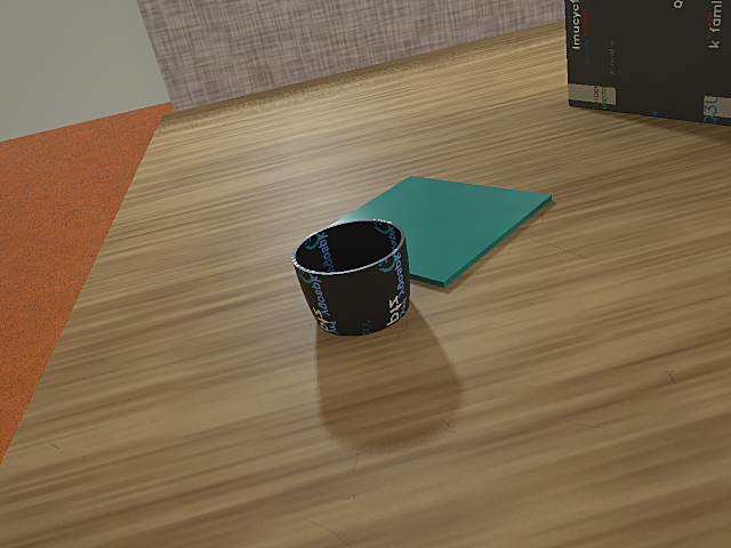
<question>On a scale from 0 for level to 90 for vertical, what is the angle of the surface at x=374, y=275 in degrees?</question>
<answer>89°</answer>
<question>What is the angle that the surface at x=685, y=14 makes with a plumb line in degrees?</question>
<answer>0°</answer>
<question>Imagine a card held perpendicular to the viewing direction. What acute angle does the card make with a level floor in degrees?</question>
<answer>62°</answer>
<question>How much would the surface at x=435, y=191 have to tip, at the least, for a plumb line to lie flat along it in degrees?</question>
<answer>90°</answer>
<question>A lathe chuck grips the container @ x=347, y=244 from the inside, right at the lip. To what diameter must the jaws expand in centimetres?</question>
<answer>4 centimeters</answer>
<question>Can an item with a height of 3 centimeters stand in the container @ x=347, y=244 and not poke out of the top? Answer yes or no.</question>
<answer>no</answer>
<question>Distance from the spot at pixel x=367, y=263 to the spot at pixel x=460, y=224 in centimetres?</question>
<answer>5 centimeters</answer>
